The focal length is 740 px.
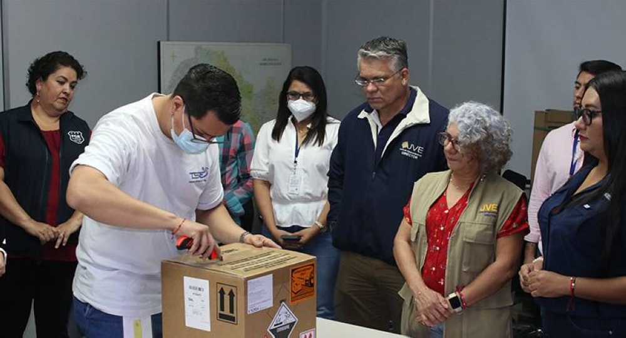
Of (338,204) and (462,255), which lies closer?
(462,255)

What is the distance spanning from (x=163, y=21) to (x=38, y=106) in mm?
1315

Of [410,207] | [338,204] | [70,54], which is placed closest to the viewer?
[410,207]

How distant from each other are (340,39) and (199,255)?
4.14m

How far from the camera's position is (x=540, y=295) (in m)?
2.42

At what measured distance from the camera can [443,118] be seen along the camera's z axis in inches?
123

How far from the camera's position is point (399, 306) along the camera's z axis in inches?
123

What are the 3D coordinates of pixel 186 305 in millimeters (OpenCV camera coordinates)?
(-338, 365, 1980)

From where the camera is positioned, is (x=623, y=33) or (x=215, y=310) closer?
(x=215, y=310)

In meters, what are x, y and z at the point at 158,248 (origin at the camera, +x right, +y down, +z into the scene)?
(-0.45, 0.23, 2.13)

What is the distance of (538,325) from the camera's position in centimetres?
460

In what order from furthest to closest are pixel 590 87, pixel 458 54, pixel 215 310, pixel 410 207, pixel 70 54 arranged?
pixel 458 54
pixel 70 54
pixel 410 207
pixel 590 87
pixel 215 310

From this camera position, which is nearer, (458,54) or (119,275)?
(119,275)

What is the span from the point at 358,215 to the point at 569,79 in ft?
7.45

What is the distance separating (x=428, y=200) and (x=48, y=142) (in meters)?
1.86

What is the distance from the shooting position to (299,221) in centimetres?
383

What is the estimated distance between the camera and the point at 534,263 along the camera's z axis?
8.52 feet

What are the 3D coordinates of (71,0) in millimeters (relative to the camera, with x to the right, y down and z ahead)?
(-1334, -929, 4086)

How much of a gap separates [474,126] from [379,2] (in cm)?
318

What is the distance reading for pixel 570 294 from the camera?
7.67 ft

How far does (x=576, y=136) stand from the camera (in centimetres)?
312

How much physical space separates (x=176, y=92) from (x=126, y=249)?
47 cm

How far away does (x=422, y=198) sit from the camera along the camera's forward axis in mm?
2818
